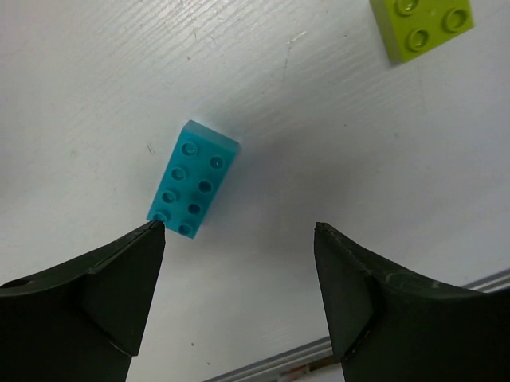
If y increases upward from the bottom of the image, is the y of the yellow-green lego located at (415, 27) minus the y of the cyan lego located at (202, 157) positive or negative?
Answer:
positive
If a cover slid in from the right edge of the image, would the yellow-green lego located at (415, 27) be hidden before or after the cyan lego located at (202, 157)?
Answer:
before
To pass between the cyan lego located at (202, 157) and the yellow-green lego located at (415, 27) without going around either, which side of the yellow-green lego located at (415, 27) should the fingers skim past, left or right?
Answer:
left
